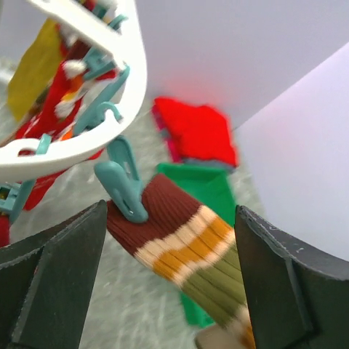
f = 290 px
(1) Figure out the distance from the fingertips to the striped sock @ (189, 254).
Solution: About 0.044 metres.
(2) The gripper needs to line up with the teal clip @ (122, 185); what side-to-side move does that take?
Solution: 0.027 metres to the left, approximately.
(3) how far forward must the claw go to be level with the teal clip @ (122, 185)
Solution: Something like 0.016 metres.
